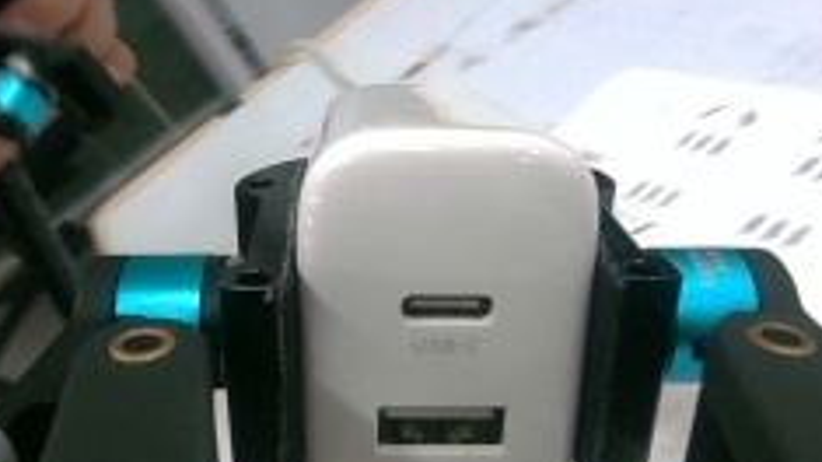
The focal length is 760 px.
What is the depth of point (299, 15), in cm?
208.8
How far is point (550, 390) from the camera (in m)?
0.09
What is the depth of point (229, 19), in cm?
206.4
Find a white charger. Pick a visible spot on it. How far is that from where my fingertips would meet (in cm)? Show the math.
Where the fingertips would meet: at (415, 306), depth ≈ 11.2 cm
White charger: at (445, 222), depth ≈ 8.3 cm
Ahead = object depth - fingertip depth = 8.3 - 11.2 = -2.9 cm
Right of the fingertips ≈ 0.1 cm
Down from the fingertips ≈ -1.1 cm
Straight-line distance = sqrt(ahead^2 + right^2 + down^2) = sqrt((-2.9)^2 + 0.1^2 + (-1.1)^2) = 3.1 cm
